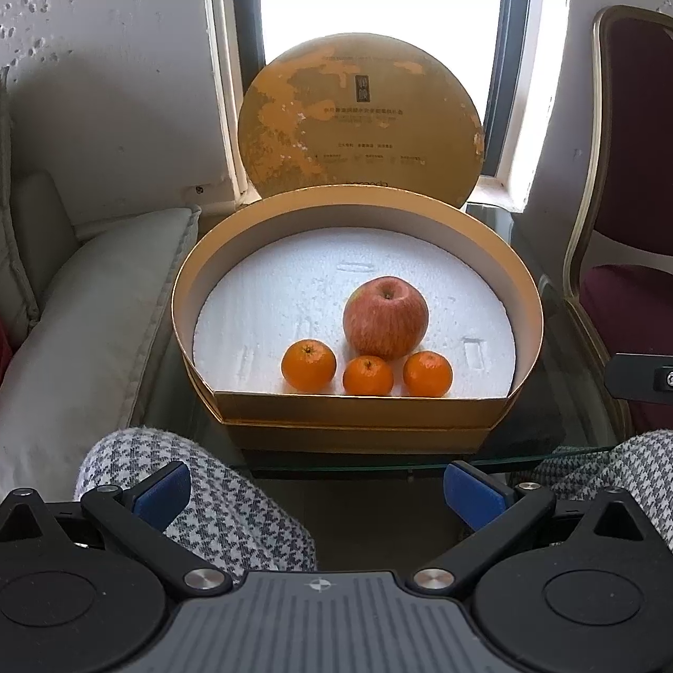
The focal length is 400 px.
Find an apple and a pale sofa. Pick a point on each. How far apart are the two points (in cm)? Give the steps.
Apple: pixel (384, 315), depth ≈ 34.8 cm
Pale sofa: pixel (69, 327), depth ≈ 41.6 cm
Offset across the image ≈ 36.9 cm
Depth offset = 41.6 − 34.8 = 6.8 cm
Distance = √(offset across the image² + depth offset²) = √(36.9² + 6.8²) = 37.5 cm
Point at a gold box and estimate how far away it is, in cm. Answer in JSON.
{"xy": [359, 411], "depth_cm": 29.2}
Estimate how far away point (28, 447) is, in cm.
33.2
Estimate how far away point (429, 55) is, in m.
0.445
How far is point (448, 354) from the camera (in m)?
0.393
